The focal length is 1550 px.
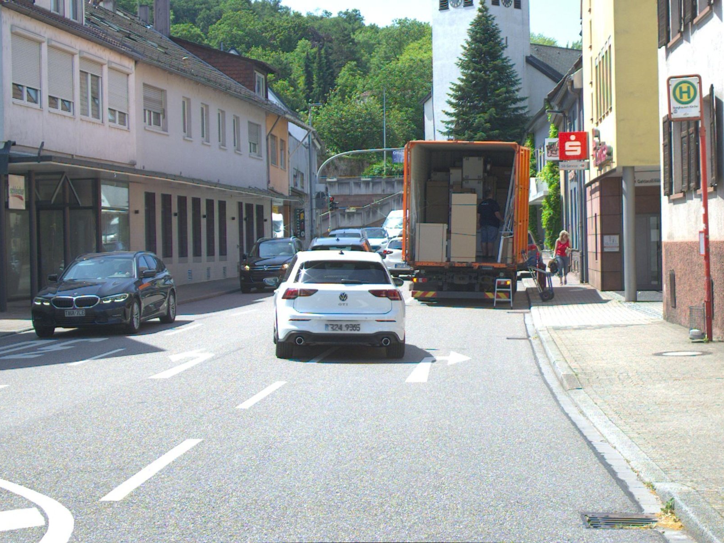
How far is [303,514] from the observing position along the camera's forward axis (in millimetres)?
8888

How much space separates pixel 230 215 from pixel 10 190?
1729 centimetres

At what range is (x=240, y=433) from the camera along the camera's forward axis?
12.7 meters

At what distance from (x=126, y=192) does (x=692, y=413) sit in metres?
32.4

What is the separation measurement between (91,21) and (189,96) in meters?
7.48

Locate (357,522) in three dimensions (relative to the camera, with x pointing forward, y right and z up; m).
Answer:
(8.51, -0.02, -1.37)

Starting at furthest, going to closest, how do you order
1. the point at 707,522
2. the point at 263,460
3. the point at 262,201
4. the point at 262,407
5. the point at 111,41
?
the point at 262,201, the point at 111,41, the point at 262,407, the point at 263,460, the point at 707,522

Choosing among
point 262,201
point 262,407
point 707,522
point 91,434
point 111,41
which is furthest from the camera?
point 262,201

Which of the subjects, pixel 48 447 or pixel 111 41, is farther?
pixel 111 41

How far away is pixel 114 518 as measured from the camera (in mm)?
8687

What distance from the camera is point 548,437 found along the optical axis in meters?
12.6

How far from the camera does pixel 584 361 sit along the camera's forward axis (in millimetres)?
19133

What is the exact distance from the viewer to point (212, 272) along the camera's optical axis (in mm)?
52645

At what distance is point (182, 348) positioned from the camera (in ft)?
75.1

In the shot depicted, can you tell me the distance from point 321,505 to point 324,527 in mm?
756

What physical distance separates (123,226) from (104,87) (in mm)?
3957

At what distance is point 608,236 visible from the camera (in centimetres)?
4339

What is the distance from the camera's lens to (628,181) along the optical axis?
135 ft

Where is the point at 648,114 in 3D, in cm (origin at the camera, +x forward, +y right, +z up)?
(3524, 653, 355)

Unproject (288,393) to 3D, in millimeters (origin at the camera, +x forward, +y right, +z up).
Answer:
(16309, -772, -1273)

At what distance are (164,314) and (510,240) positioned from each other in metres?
14.4

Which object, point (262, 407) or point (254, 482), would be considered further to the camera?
point (262, 407)
